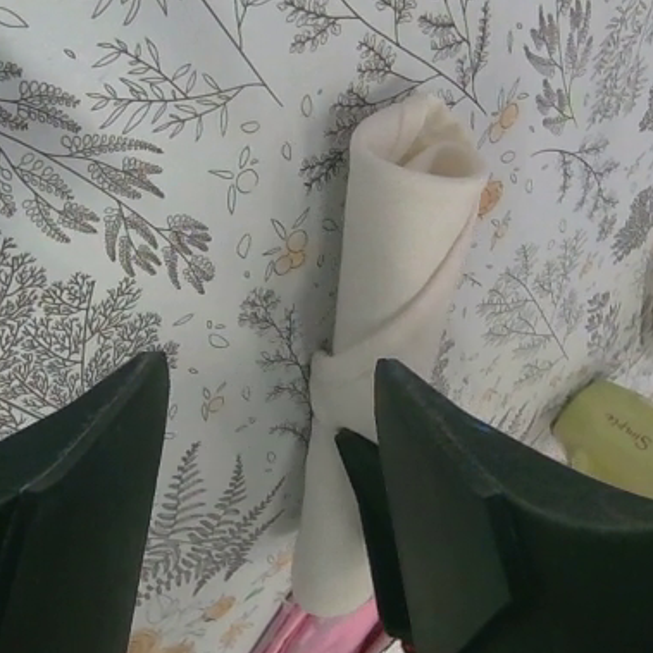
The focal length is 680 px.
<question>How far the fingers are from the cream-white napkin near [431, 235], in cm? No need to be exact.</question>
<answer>9</answer>
